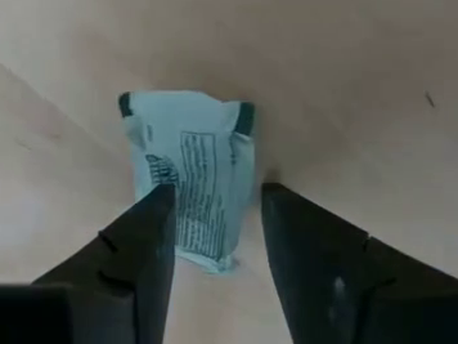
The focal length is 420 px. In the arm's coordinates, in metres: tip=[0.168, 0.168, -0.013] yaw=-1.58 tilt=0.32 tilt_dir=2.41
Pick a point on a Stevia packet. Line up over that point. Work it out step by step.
Stevia packet: pixel (192, 187)
Where the gripper would land: (218, 199)
Offset right in the picture: about -0.006 m
Offset up in the picture: about 0.009 m
Picture right, in the arm's axes = (cos(yaw), sin(yaw)) = (cos(-1.58), sin(-1.58)) = (-0.009, -1.000)
Picture up, in the arm's axes = (-sin(yaw), cos(yaw)) = (1.000, -0.009)
Move = offset right * picture right + offset up * picture up = -0.006 * (-0.009, -1.000) + 0.009 * (1.000, -0.009) = (0.009, 0.006) m
New position = tip + move = (0.168, 0.168) + (0.009, 0.006) = (0.177, 0.174) m
Distance to move = sqrt(0.009^2 + 0.006^2) = 0.011 m
Already lined up (within 0.02 m)? 0.011 < 0.02, so yes
